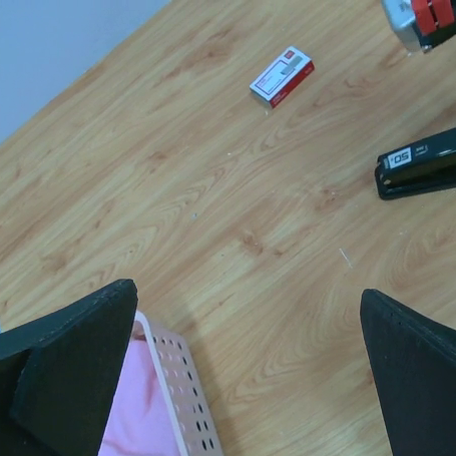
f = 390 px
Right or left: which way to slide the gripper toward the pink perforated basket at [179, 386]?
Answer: left
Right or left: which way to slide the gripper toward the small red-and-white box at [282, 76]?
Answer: right
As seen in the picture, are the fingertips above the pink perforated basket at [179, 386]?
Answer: yes
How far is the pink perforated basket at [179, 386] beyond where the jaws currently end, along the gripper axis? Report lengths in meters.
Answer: about 0.035 m
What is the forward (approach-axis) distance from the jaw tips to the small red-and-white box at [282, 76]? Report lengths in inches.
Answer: about 13.9 in
